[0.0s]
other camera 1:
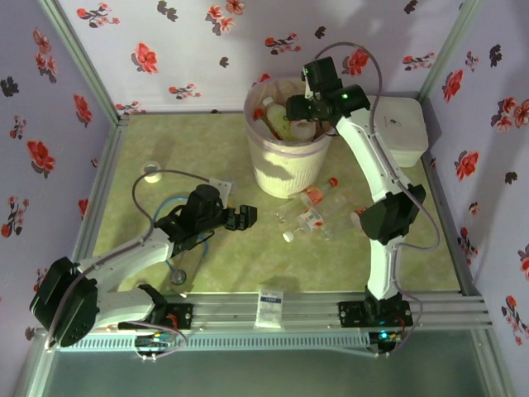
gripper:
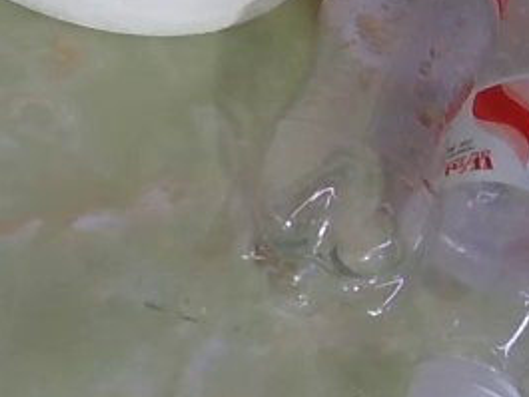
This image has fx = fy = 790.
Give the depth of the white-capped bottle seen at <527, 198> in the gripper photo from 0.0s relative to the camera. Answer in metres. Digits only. 0.250
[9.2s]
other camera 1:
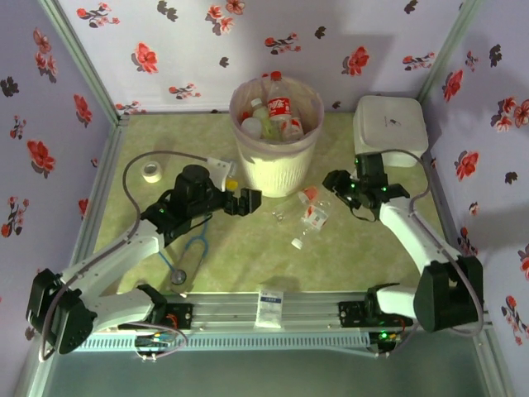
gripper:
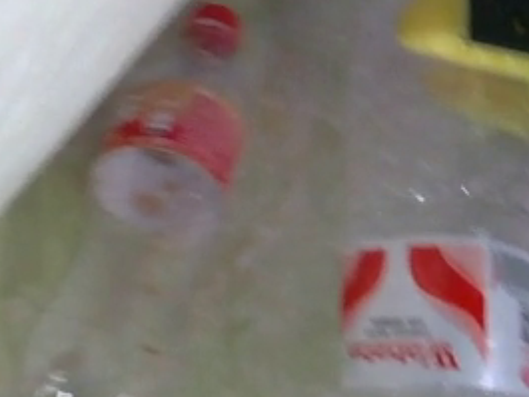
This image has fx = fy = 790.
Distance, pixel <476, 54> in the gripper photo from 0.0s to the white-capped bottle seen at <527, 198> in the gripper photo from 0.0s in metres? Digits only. 0.053
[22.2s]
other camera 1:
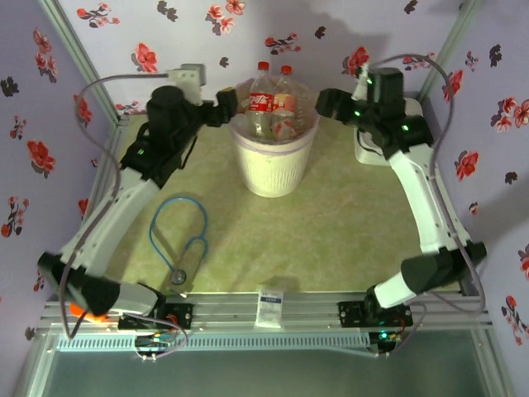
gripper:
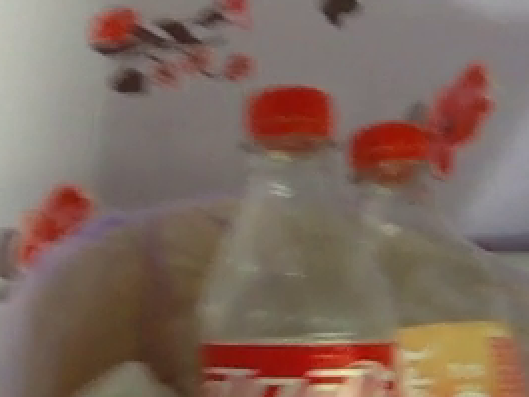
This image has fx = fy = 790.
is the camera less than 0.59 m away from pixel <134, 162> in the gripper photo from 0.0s Yes.
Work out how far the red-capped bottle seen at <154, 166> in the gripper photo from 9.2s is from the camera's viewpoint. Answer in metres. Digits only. 0.333
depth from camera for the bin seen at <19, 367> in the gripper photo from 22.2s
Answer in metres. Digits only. 0.252
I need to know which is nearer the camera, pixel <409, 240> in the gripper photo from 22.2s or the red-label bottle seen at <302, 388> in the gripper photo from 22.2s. red-label bottle seen at <302, 388> in the gripper photo from 22.2s
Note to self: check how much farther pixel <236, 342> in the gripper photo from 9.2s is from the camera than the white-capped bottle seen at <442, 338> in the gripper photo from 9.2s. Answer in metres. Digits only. 0.112
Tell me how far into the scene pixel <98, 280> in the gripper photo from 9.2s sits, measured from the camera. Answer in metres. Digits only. 0.335
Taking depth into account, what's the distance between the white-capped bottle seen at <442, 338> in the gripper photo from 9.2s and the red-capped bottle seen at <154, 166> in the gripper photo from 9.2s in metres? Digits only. 0.137
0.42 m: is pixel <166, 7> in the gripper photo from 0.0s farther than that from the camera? No.
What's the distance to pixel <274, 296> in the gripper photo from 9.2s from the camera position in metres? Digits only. 0.403
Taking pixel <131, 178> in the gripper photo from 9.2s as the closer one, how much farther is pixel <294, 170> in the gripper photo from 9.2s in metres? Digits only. 0.120
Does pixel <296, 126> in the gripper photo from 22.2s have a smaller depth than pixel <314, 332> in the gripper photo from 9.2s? Yes.
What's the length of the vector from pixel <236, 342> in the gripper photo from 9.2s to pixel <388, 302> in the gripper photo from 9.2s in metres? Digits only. 0.120
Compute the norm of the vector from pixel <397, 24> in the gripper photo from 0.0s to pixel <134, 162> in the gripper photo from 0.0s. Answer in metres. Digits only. 0.099
